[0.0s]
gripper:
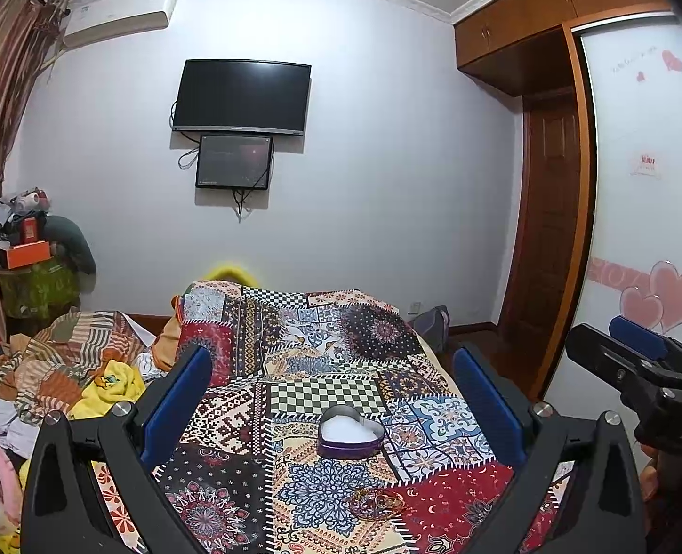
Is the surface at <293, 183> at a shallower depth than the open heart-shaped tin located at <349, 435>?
no
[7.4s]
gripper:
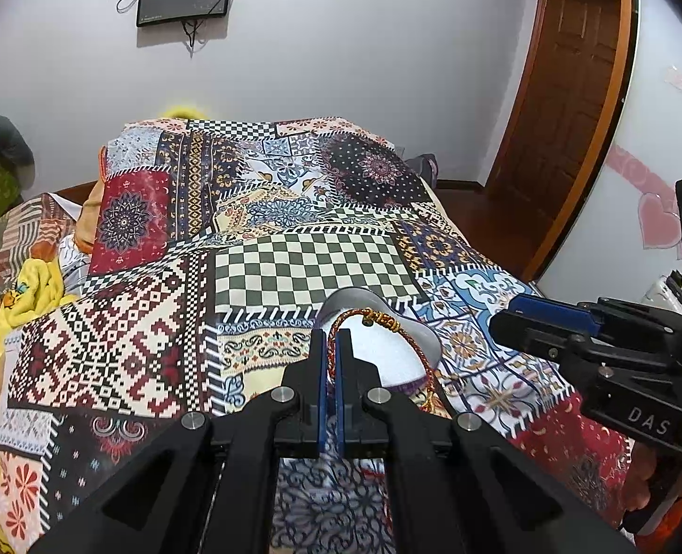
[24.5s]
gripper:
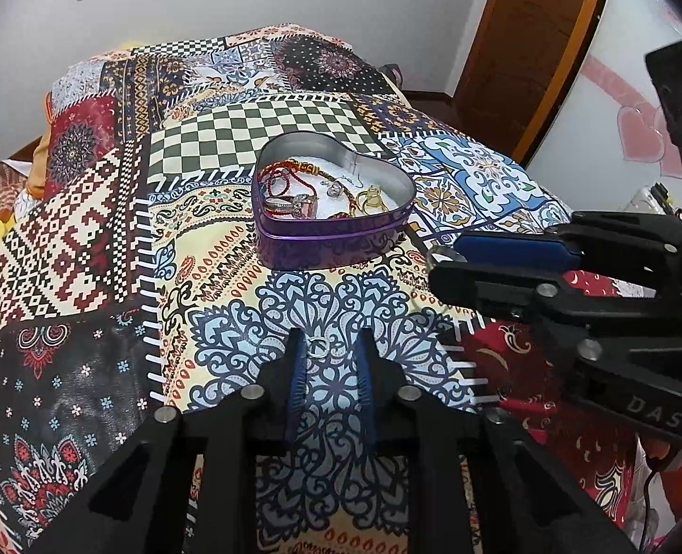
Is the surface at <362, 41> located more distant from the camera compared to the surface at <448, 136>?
yes
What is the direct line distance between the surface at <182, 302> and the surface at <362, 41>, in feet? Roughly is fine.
6
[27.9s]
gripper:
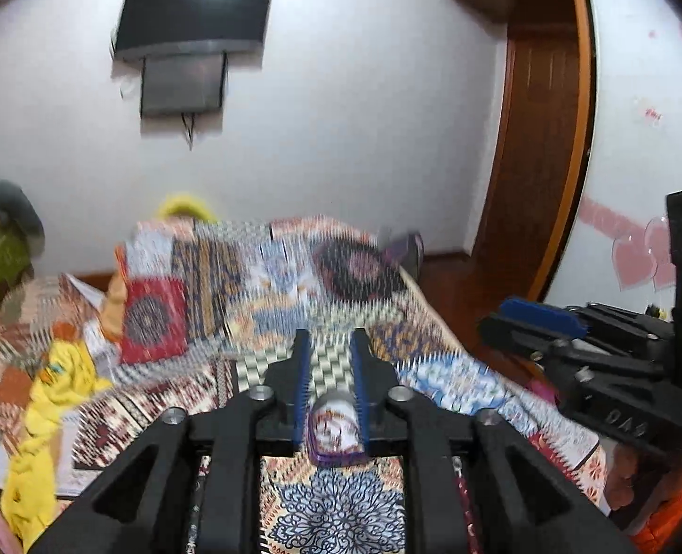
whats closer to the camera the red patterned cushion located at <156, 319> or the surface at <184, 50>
red patterned cushion located at <156, 319>
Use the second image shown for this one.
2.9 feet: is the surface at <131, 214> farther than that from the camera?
no
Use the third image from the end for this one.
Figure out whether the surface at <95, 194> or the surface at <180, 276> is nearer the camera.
surface at <180, 276>
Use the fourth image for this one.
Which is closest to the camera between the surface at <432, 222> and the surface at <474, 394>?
surface at <474, 394>
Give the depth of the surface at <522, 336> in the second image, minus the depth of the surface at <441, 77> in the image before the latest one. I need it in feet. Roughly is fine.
-5
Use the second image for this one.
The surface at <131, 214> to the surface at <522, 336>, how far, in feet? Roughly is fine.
2
